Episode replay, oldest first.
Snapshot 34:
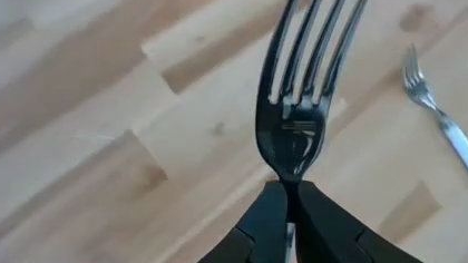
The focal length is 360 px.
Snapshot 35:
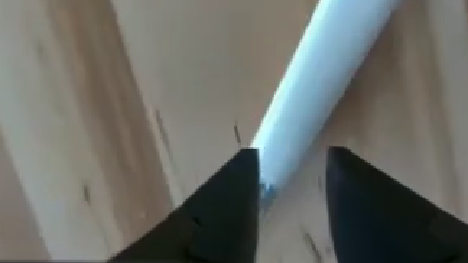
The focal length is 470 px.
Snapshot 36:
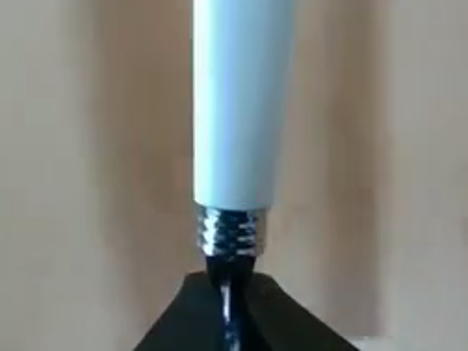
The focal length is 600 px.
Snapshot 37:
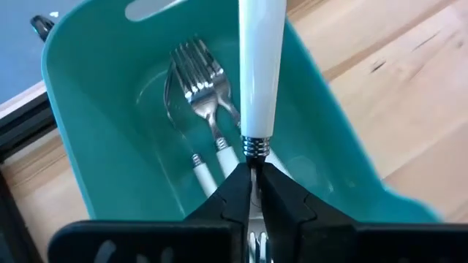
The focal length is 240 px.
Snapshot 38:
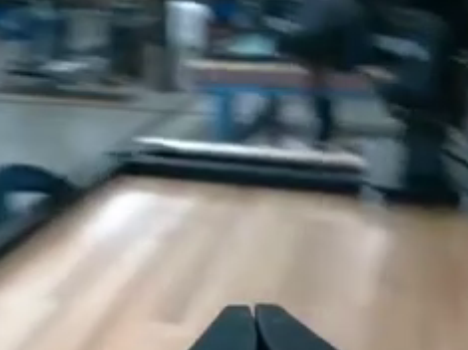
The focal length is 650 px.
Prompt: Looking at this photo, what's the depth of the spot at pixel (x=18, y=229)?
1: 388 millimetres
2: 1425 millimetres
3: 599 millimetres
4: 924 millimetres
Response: 3: 599 millimetres

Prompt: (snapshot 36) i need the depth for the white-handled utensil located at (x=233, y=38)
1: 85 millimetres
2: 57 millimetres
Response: 1: 85 millimetres

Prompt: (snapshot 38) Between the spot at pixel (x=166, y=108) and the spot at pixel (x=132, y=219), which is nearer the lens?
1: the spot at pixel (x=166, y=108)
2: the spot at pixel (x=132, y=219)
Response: 2: the spot at pixel (x=132, y=219)

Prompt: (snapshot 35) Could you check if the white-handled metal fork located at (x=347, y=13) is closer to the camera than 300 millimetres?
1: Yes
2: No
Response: 1: Yes

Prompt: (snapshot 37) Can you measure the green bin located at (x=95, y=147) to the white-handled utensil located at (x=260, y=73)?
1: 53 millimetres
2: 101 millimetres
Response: 2: 101 millimetres

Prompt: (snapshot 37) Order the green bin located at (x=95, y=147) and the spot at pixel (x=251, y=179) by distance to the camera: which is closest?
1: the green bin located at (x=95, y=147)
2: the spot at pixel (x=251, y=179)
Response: 2: the spot at pixel (x=251, y=179)

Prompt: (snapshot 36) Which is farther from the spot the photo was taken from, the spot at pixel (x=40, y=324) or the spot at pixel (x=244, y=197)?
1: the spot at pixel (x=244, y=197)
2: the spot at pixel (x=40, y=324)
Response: 2: the spot at pixel (x=40, y=324)

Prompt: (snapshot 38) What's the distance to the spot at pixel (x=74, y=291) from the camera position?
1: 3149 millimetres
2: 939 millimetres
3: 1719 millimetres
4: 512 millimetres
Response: 4: 512 millimetres

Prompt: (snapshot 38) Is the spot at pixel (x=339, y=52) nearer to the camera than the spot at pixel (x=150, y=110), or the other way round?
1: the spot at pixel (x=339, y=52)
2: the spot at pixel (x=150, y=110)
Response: 1: the spot at pixel (x=339, y=52)

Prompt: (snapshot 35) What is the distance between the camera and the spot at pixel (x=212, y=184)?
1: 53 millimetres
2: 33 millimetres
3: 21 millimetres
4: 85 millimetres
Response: 4: 85 millimetres

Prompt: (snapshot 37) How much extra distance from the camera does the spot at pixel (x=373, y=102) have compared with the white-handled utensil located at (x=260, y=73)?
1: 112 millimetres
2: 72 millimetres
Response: 1: 112 millimetres

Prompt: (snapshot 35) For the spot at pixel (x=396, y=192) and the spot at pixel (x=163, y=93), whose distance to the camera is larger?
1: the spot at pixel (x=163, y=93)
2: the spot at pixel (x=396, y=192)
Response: 1: the spot at pixel (x=163, y=93)

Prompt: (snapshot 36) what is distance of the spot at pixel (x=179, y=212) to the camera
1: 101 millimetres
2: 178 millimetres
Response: 2: 178 millimetres

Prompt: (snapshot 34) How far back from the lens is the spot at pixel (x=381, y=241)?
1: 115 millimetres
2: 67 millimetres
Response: 2: 67 millimetres

